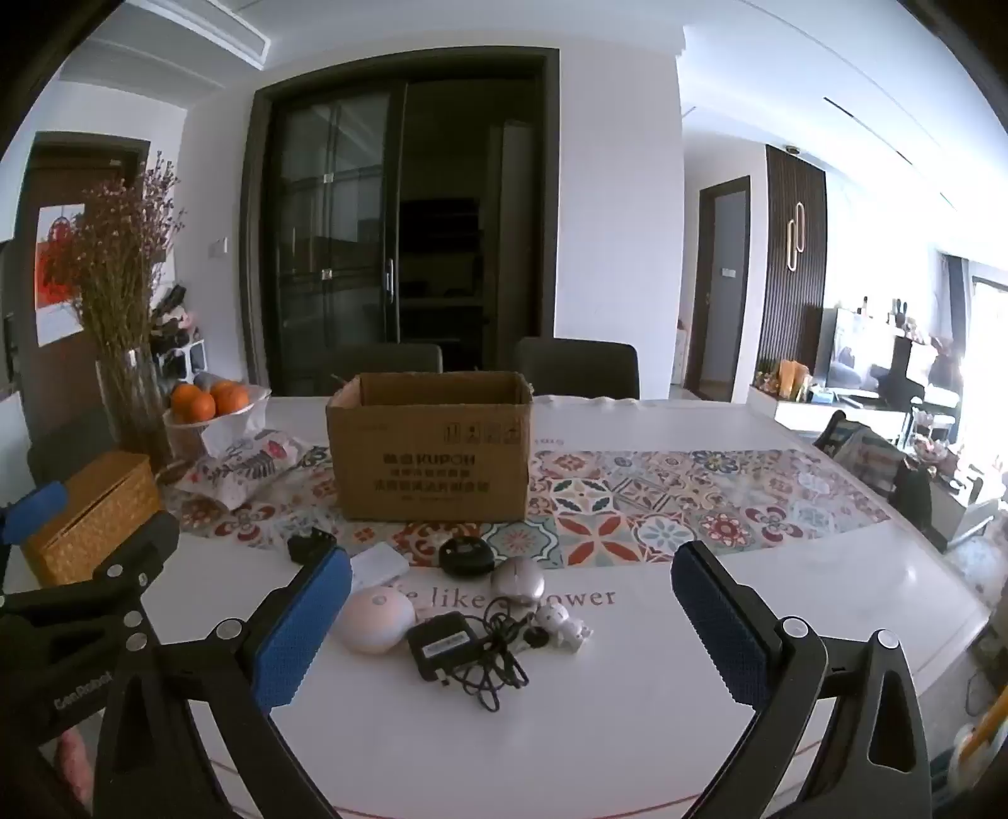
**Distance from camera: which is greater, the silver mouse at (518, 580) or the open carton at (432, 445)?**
The open carton

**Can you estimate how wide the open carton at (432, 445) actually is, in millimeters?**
227 mm

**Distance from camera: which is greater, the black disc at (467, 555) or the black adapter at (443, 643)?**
The black disc

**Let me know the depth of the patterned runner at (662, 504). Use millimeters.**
508 mm

